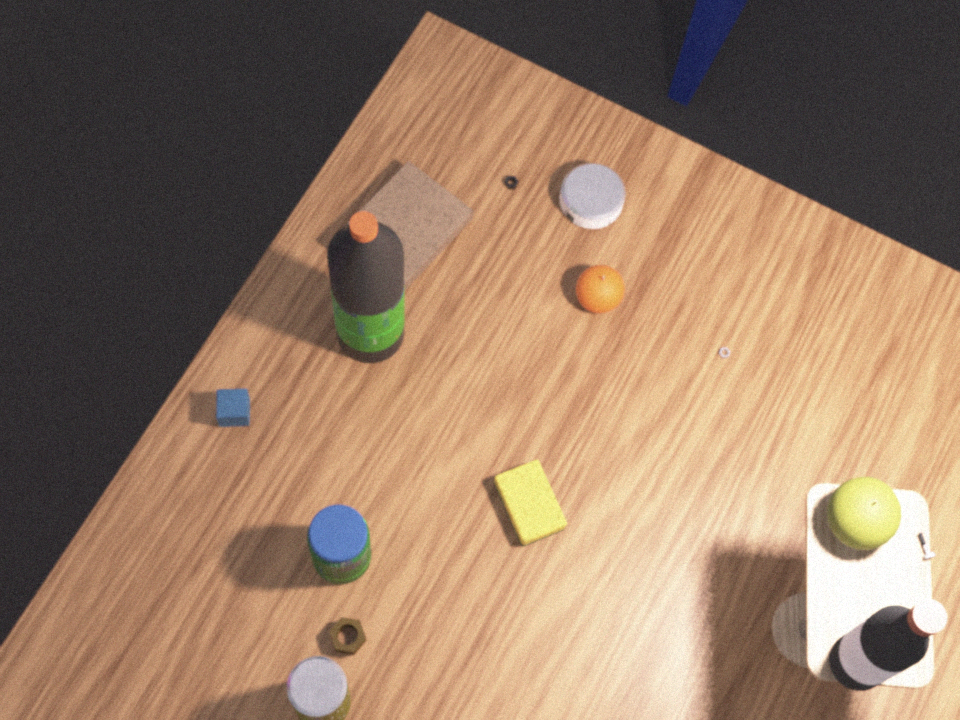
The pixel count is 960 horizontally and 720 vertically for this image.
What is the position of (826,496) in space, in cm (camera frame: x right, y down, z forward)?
(37.2, 14.6, 160.8)

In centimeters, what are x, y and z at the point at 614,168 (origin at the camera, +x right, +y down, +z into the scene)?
(18.3, -26.0, 203.4)

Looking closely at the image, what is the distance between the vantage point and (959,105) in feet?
10.506

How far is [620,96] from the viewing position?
3.174 metres

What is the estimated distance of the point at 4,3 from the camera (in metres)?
3.192

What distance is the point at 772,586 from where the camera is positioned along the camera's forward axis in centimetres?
183.3

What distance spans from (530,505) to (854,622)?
435mm

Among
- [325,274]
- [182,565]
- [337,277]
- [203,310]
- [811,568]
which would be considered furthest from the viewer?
[203,310]

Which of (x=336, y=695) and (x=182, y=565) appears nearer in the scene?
(x=336, y=695)

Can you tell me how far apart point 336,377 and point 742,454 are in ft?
1.718

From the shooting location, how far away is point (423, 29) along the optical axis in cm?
210.2

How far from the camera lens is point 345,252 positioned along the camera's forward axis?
167.7cm

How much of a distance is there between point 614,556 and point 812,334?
0.403 m

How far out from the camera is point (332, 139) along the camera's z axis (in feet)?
10.193

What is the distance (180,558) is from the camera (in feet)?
5.952

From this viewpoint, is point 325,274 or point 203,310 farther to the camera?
point 203,310

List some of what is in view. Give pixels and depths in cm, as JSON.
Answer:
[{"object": "cube", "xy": [233, 407], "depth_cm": 184.7}, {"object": "can", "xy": [319, 690], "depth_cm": 164.4}]

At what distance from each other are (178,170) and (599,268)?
140.6 cm
